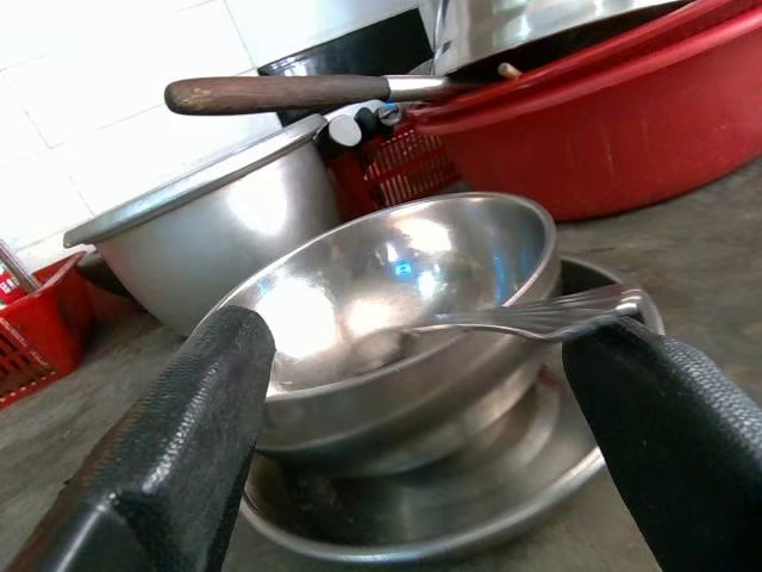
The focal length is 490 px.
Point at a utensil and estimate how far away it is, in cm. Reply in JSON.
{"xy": [197, 235], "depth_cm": 34.0}
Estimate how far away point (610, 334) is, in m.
0.084
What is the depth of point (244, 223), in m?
0.349
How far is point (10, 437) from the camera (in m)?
0.356
